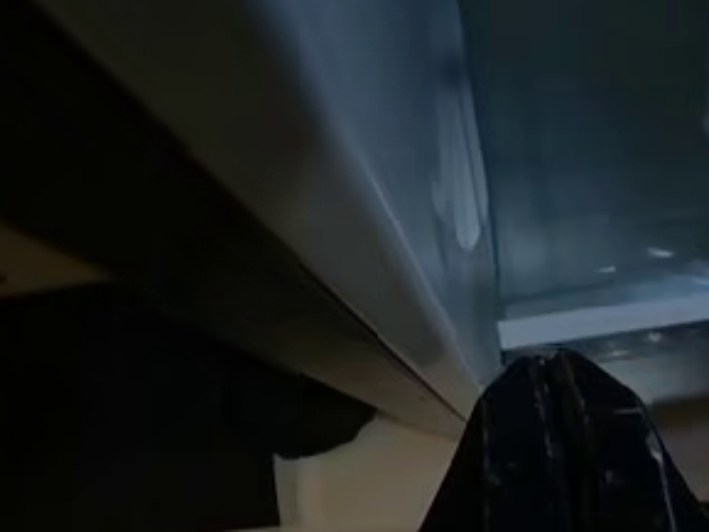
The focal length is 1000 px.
The spot at pixel <212, 464> — depth, in cm? Answer in JSON. Answer: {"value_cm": 65.0}
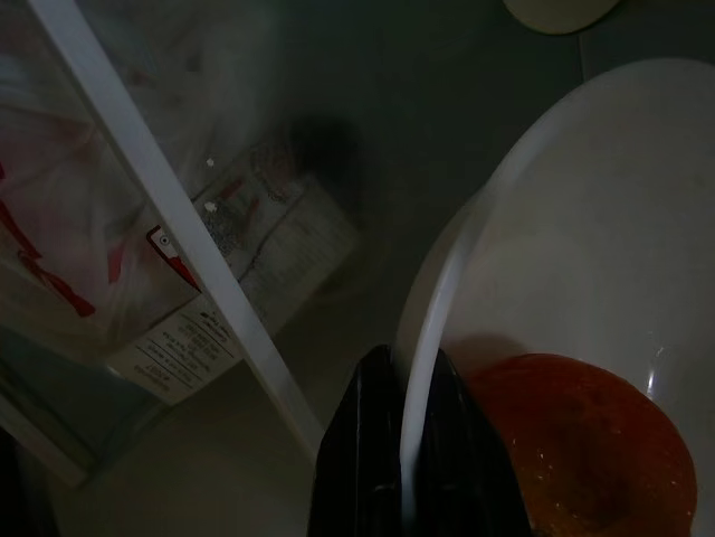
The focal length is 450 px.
The spot at pixel <522, 392> — depth, in cm? Answer in JSON. Answer: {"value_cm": 12.6}
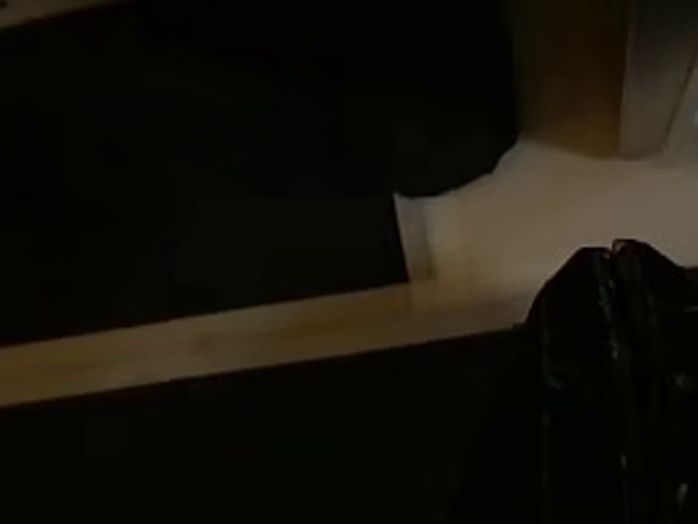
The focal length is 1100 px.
The spot at pixel <634, 347> — depth, in cm? Answer in JSON. Answer: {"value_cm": 8.5}
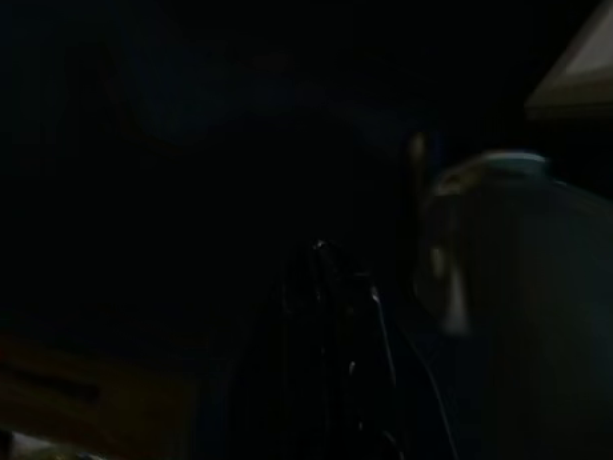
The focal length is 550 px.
The spot at pixel <596, 7> — depth, in cm? Answer in JSON. Answer: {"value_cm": 49.9}
